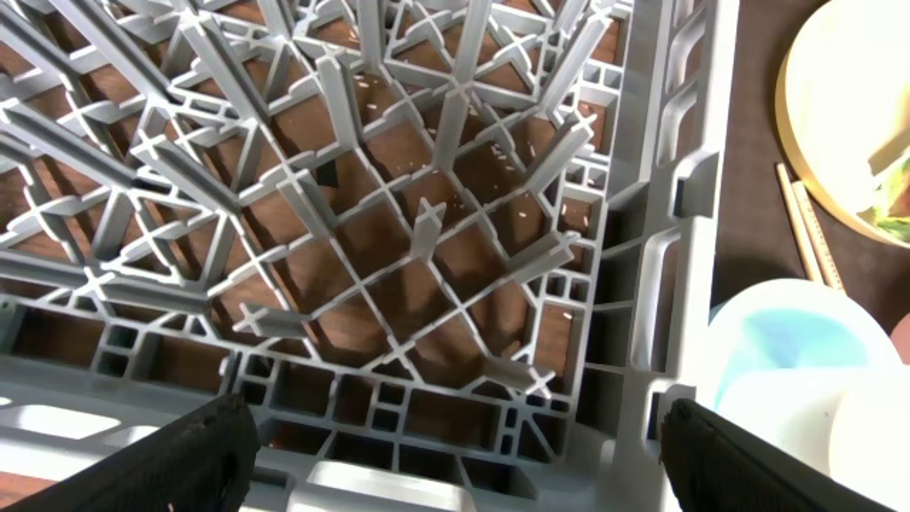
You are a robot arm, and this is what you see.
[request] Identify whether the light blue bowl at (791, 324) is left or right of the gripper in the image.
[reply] Right.
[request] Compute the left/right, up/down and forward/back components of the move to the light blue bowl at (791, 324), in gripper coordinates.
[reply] 17.5 cm to the right, 6.6 cm down, 12.9 cm forward.
